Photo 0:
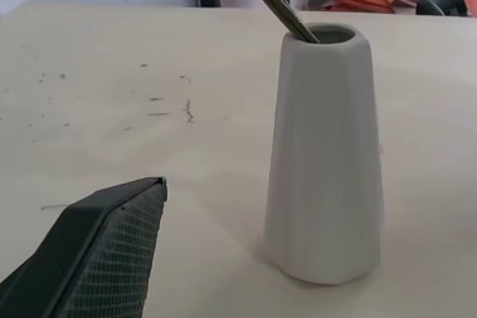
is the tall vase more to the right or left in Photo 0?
right
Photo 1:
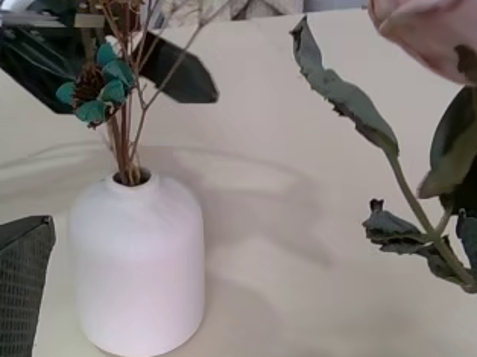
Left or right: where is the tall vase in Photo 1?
left
